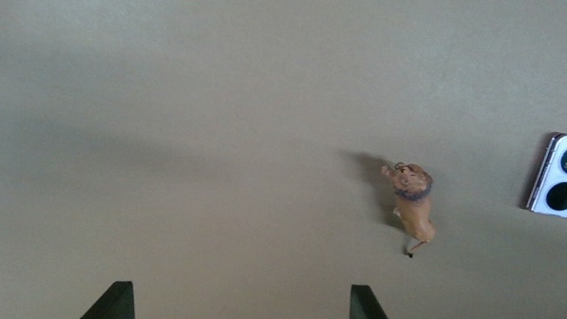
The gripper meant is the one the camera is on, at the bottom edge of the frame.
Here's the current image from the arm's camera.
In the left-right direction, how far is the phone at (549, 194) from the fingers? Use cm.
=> right: 30.6 centimeters
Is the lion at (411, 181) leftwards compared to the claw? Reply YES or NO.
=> NO
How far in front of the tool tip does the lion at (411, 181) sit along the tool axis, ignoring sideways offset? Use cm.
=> 16.5 centimeters
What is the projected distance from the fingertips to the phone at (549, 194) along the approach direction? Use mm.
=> 219 millimeters
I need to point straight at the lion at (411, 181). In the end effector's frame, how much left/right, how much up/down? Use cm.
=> right: 13.9 centimeters, up: 3.5 centimeters
